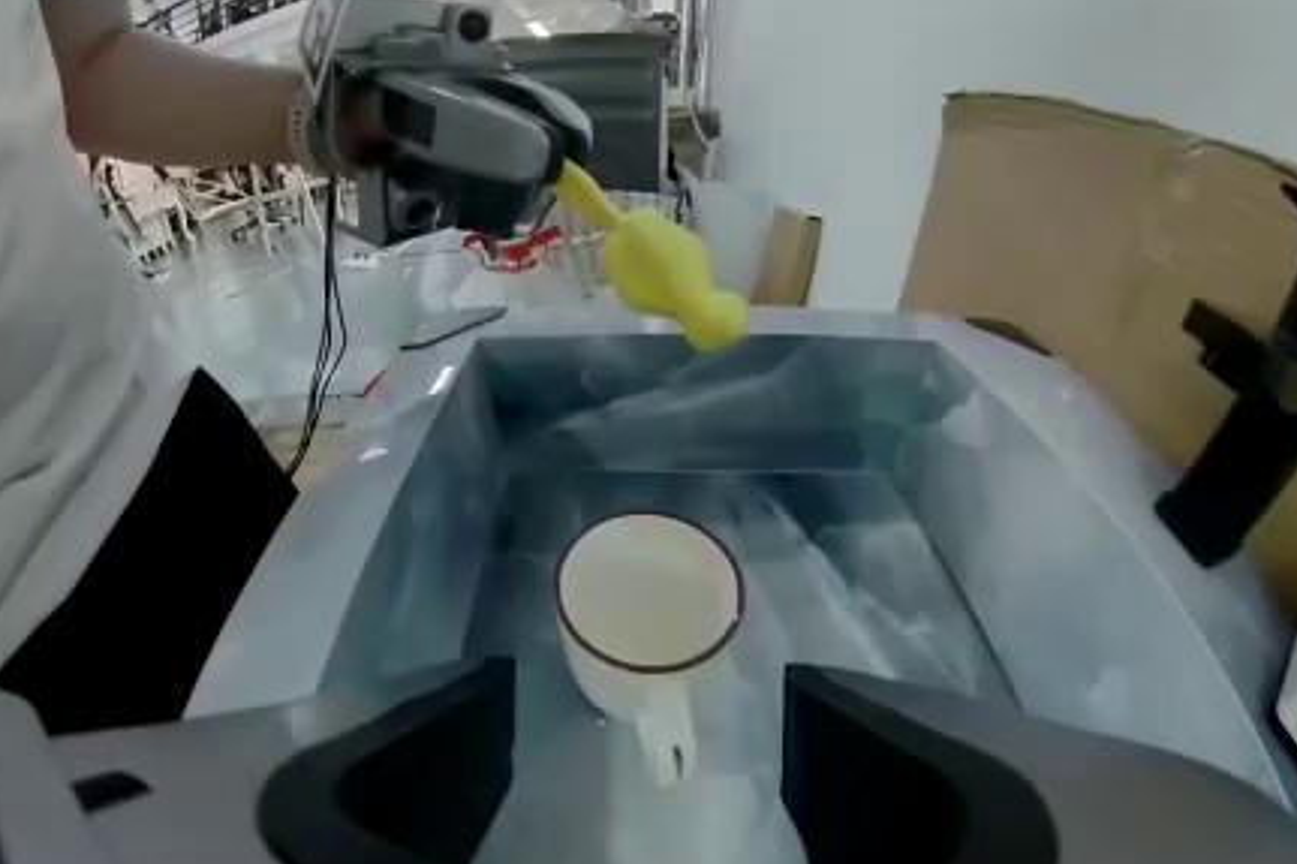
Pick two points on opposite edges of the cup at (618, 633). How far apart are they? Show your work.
Actual span ~ 6.2 cm
Edge pixels: (558, 614), (713, 664)
Span in the image = sqrt((713 - 558)**2 + (664 - 614)**2) = 163 px
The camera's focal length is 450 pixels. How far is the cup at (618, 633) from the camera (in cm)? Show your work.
Distance from the camera = focal length * actual span / span in the image = 450 * 6.2 / 163 = 17.1 cm
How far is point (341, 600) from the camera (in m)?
0.135
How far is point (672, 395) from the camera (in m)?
0.329
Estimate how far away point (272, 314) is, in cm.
210.1
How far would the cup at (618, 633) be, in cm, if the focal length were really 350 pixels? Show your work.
Distance from the camera = focal length * actual span / span in the image = 350 * 6.2 / 163 = 13.3 cm
